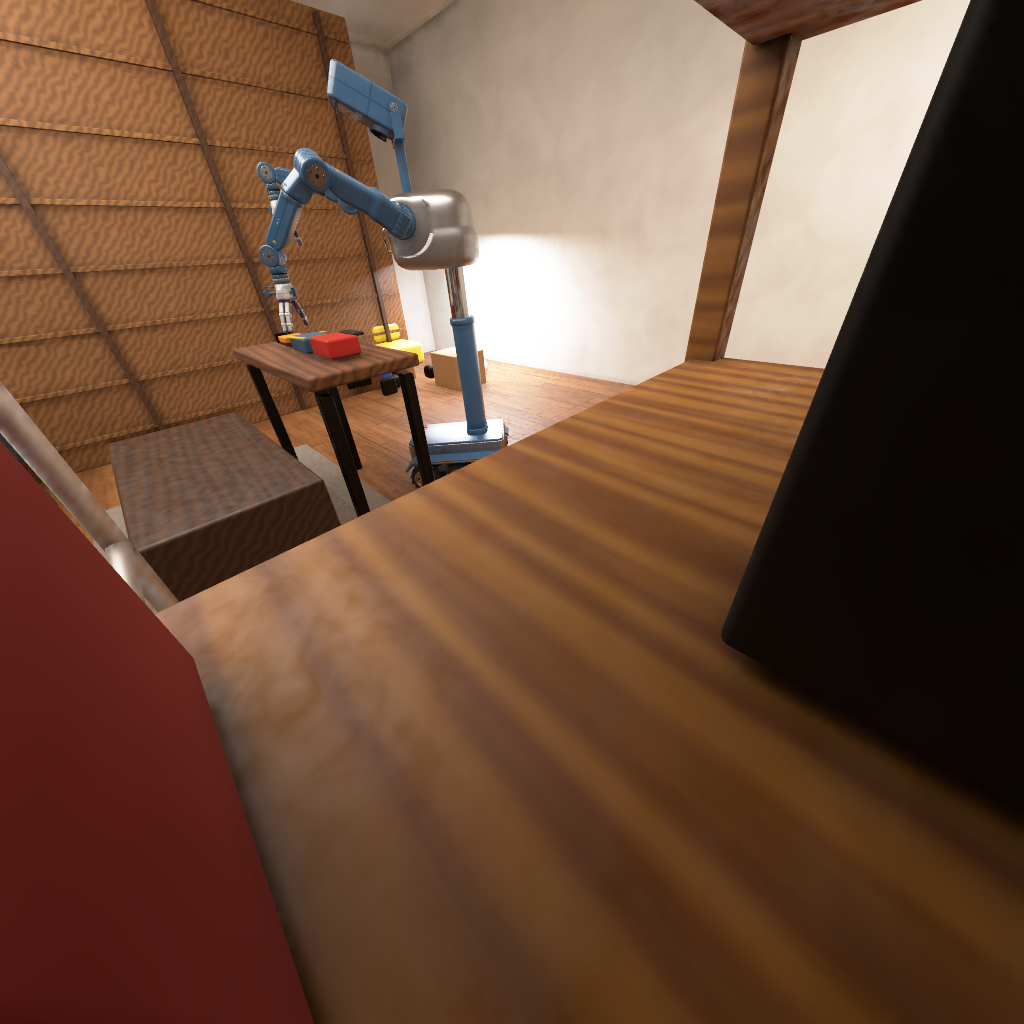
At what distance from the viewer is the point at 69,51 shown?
2.12 metres

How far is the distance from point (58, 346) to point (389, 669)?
3890 mm

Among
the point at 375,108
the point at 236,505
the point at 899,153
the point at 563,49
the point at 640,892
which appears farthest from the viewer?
the point at 563,49

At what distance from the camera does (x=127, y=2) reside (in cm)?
220.6

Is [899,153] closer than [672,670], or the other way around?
[672,670]

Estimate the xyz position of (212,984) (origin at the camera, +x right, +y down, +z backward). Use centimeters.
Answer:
(-5.9, 9.3, -7.4)

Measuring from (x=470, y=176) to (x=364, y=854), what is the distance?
5323 mm

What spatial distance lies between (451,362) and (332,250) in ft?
4.49

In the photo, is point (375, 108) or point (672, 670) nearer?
point (672, 670)

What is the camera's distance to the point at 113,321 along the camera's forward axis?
2610mm

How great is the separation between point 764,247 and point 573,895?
11.740 feet

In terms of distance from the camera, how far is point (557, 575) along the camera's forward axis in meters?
0.26

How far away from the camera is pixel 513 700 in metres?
0.19

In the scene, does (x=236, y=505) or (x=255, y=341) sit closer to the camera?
(x=236, y=505)

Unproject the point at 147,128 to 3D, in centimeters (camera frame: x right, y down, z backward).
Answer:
(-234.3, -246.5, -241.8)

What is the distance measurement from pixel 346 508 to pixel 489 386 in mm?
2378

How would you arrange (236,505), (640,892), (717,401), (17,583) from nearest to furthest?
(17,583)
(640,892)
(717,401)
(236,505)

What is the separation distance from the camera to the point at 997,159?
0.271ft

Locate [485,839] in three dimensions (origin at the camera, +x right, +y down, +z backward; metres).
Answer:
(-0.010, 0.125, -0.144)

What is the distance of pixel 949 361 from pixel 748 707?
6.08 inches

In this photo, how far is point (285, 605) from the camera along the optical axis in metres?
0.25

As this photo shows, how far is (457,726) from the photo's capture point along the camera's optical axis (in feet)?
0.59

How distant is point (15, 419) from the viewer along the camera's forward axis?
590 millimetres
